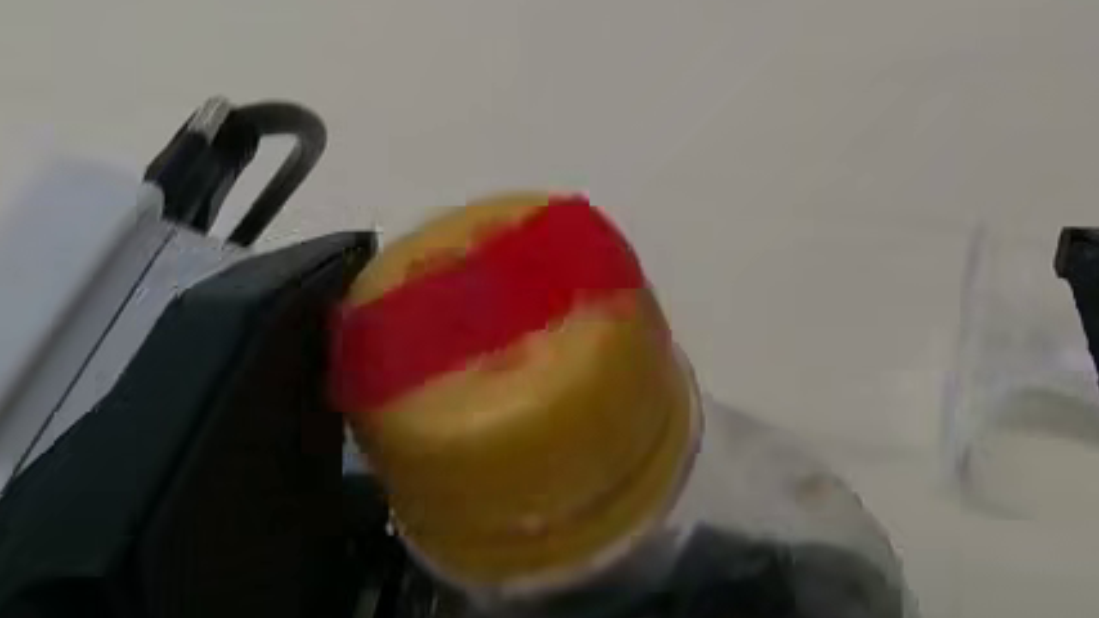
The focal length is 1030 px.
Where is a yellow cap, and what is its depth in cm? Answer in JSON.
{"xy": [523, 459], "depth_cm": 7.2}
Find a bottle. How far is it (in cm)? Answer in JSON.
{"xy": [536, 359], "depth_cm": 7.3}
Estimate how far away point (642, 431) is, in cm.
7.7
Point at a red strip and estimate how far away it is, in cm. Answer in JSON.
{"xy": [559, 261], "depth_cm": 8.0}
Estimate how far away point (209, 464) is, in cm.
6.6
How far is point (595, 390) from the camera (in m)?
0.074
